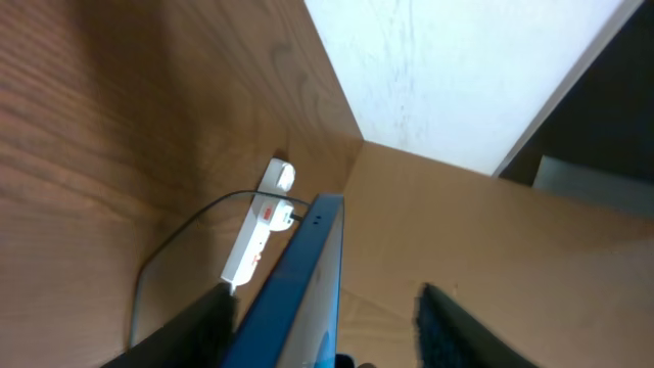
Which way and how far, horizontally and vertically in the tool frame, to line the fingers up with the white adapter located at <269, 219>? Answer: 8.9 centimetres left; 18.9 centimetres down.
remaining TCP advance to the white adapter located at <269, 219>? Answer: About 34.6 centimetres.
